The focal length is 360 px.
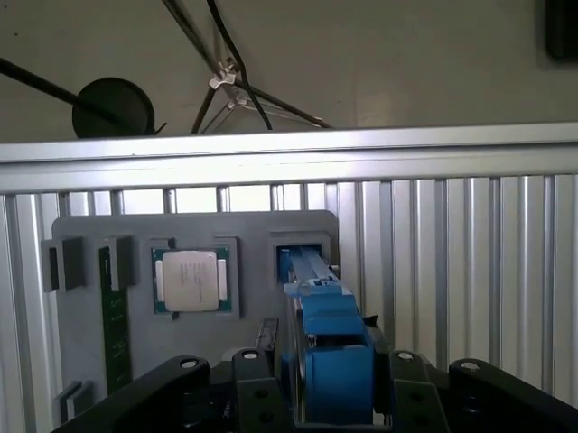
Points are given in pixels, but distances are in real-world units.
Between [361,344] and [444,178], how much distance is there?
19.6 cm

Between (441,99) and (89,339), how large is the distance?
1085 millimetres

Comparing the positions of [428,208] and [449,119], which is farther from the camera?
[449,119]

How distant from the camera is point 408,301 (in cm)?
27.0

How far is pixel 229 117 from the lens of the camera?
1023 mm

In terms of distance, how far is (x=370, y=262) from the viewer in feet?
0.882

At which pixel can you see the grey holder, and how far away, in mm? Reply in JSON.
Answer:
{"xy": [254, 230], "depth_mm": 263}

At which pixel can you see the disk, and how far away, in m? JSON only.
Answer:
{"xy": [318, 302], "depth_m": 0.130}

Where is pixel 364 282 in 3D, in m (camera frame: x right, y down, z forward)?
(0.057, 0.046, 0.269)

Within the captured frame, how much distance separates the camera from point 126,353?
0.838ft

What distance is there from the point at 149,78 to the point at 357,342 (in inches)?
43.87

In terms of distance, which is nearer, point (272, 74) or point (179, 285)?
point (179, 285)

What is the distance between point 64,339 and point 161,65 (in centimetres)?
97.2

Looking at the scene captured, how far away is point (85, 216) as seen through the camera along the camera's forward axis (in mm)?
258

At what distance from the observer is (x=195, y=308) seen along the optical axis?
0.828 ft

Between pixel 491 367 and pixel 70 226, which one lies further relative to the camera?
pixel 70 226

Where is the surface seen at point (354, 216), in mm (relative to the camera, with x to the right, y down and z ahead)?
(49, -3, 269)

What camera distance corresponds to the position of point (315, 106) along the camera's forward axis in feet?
3.427

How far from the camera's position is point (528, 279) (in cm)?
27.0
